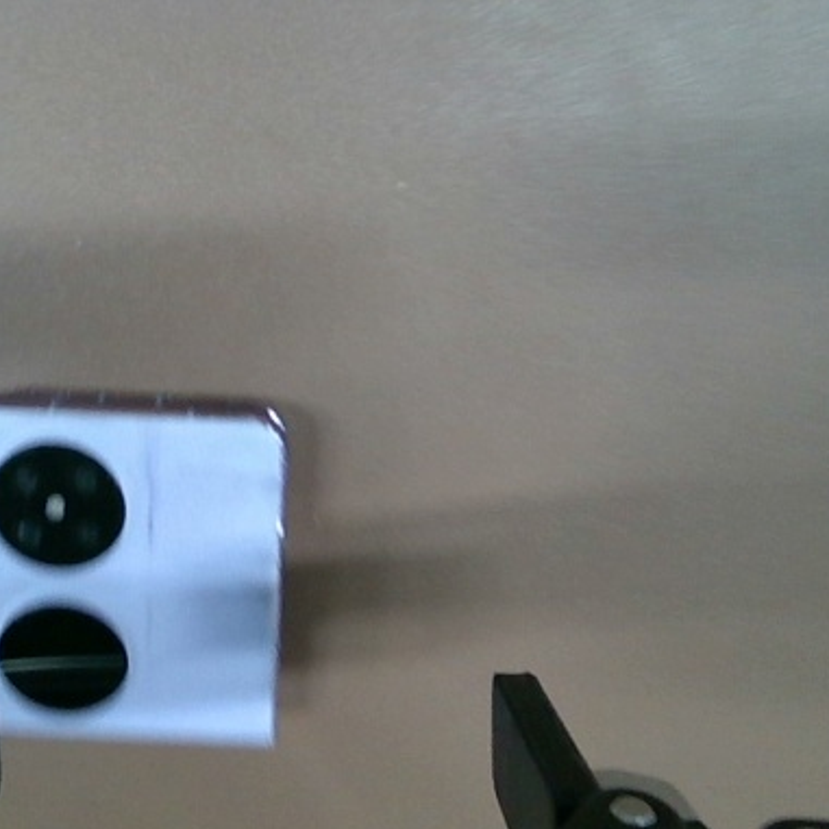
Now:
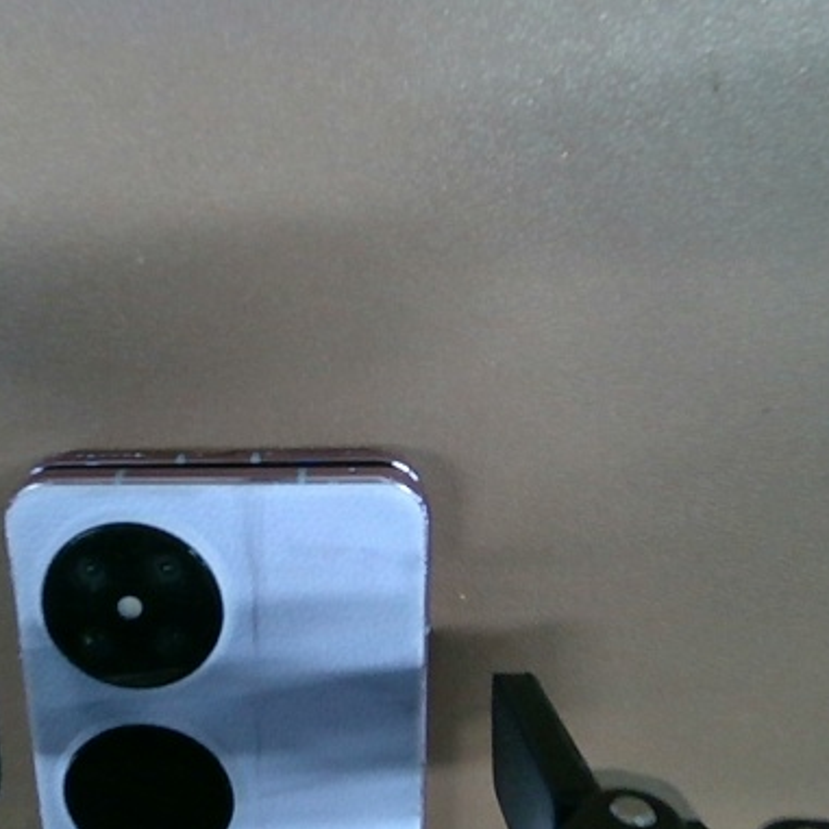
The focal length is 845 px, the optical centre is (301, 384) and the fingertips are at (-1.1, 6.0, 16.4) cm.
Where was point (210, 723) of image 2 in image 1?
[113, 602]
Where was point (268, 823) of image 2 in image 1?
[155, 684]
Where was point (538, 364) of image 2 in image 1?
[403, 341]
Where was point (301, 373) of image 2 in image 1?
[200, 337]
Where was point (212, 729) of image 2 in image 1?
[114, 608]
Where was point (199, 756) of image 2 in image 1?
[102, 627]
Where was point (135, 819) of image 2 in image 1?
[52, 676]
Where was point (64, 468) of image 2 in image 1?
[10, 399]
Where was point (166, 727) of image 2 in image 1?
[78, 604]
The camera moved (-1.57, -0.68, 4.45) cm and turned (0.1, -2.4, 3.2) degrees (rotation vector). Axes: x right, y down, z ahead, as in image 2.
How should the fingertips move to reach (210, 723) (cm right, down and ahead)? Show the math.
In image 1: (113, 602)
Lens distortion: small
Corrected for the turn = (113, 602) rotated by (-0.1, 2.4, -3.2) degrees = (162, 611)
Parallax in y = 611 - 723 = -112 px
Pixels from centre = 611 - 384 = 227 px
Depth = (focal length * move down - pixels from centre * move ahead) / parallax = (845 * (-0.68) - 227 * 4.45) / (-112) = (-574.6 - 1010.15) / (-112) = -1584.75 / (-112) = 14.1 cm
Right of the camera = (x - centre x) * depth / focal length = (210 - 301) * 14.1 / 845 = -1.5 cm
Down from the camera = (y - centre y) * depth / focal length = (723 - 384) * 14.1 / 845 = 5.7 cm
From the fingertips = (right, down, depth) - fingertips = (-1.5, 5.7, 14.1) - (-1.1, 6.0, 16.4) = (-0.4, -0.3, -2.3) cm
Between the fingers? yes
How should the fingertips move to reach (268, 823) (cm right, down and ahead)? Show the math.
In image 1: (155, 684)
Lens distortion: small
Corrected for the turn = (155, 684) rotated by (-0.1, 2.4, -3.2) degrees = (208, 691)
Parallax in y = 691 - 823 = -132 px
Pixels from centre = 691 - 384 = 307 px
Depth = (focal length * move down - pixels from centre * move ahead) / parallax = (845 * (-0.68) - 307 * 4.45) / (-132) = (-574.6 - 1366.15) / (-132) = -1940.75 / (-132) = 14.7 cm
Right of the camera = (x - centre x) * depth / focal length = (268 - 301) * 14.7 / 845 = -0.6 cm
Down from the camera = (y - centre y) * depth / focal length = (823 - 384) * 14.7 / 845 = 7.6 cm
From the fingertips = (right, down, depth) - fingertips = (-0.6, 7.6, 14.7) - (-1.1, 6.0, 16.4) = (0.5, 1.6, -1.7) cm
Between the fingers? maybe
